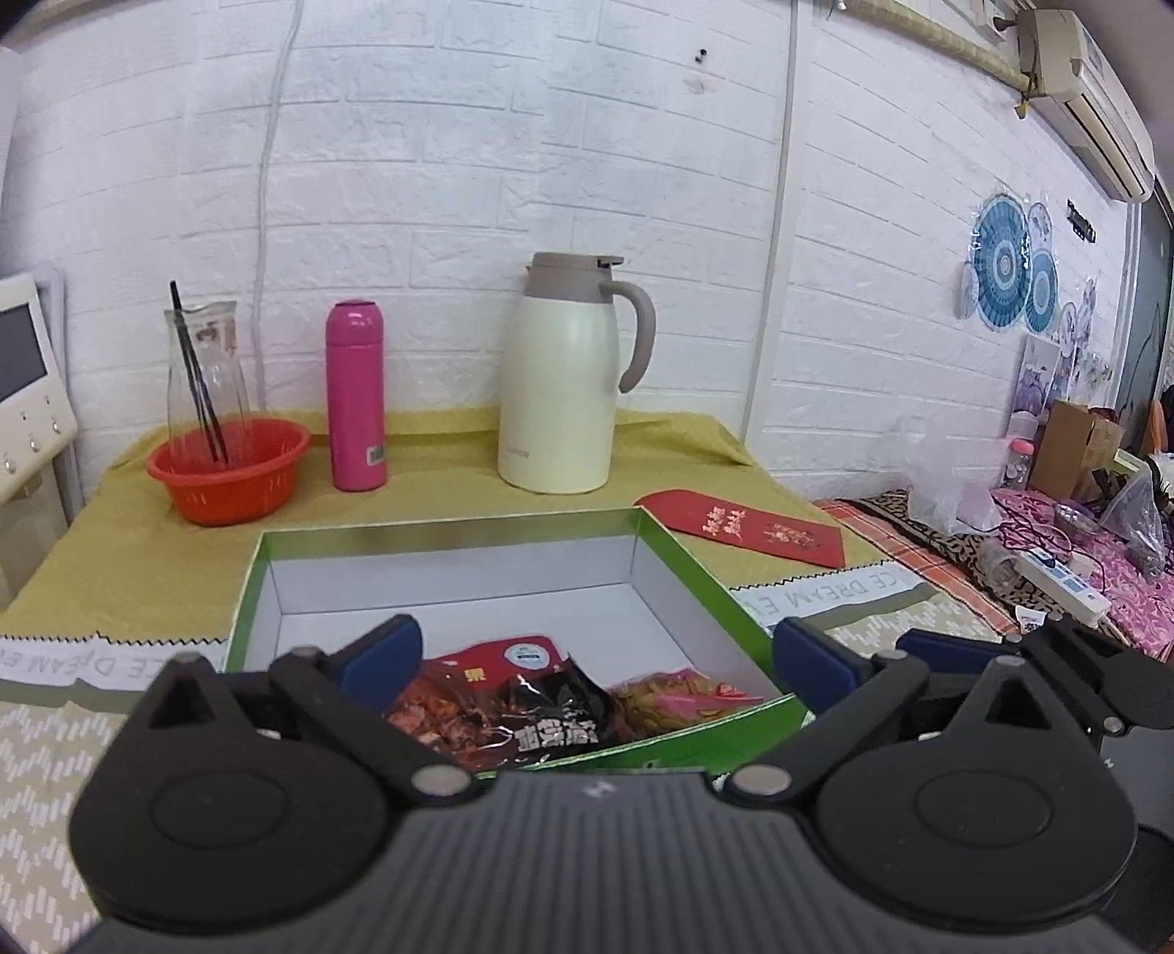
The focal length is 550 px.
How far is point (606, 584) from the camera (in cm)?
42.8
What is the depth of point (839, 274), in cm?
76.2
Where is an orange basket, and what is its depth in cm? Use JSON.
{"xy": [218, 498], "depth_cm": 40.9}
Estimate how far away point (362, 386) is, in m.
0.512
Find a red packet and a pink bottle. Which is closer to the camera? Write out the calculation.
Red packet: pixel (711, 518), depth: about 57.0 cm
Pink bottle: pixel (356, 323), depth: about 48.7 cm
Depths: 48.7 < 57.0
Closer to the camera: pink bottle
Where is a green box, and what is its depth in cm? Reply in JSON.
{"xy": [621, 597], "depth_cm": 41.8}
